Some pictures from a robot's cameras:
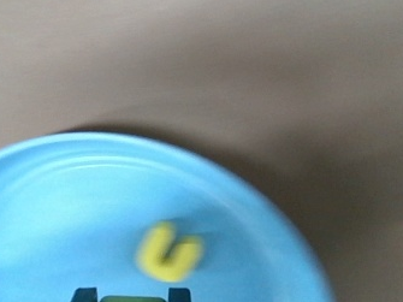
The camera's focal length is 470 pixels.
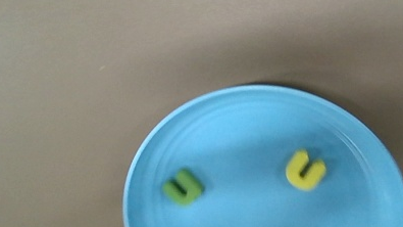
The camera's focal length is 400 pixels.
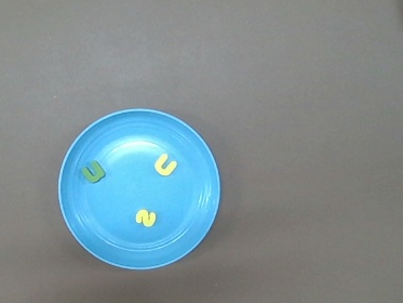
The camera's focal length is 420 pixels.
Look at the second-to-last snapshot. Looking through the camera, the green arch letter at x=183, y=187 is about two hundred eighty-nine millimetres away.
